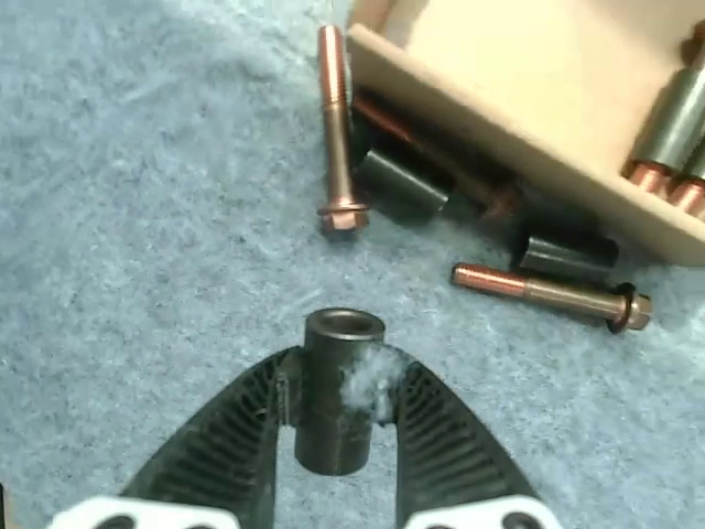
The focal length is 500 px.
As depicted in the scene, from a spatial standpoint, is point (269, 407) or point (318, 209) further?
point (318, 209)

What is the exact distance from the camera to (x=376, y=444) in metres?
0.207

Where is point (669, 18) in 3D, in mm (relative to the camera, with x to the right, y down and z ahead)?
(115, -94, 188)

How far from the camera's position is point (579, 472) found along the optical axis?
207 mm

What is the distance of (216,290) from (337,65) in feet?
0.327

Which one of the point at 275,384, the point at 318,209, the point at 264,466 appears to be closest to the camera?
the point at 264,466

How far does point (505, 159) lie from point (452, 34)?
0.054 meters

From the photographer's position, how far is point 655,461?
0.206 metres

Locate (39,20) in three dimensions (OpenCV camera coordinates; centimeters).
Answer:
(-12.7, -9.5, 19.2)

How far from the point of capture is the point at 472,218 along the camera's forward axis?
199 mm

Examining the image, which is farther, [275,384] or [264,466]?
[275,384]

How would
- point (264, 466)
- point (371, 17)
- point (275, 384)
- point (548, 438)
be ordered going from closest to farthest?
point (264, 466) < point (275, 384) < point (371, 17) < point (548, 438)

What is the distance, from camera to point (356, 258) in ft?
0.658

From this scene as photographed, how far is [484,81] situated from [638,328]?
0.111 meters

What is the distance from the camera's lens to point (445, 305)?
7.94 inches

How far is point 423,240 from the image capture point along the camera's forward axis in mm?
200

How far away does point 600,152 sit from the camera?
193 millimetres

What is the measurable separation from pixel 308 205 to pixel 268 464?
125 millimetres

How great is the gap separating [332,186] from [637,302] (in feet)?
0.399

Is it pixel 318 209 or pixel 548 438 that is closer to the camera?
pixel 318 209

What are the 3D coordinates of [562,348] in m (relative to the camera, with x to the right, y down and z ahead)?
(0.080, 0.034, 0.203)

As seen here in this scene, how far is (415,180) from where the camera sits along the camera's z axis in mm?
183

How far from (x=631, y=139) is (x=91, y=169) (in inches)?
8.31
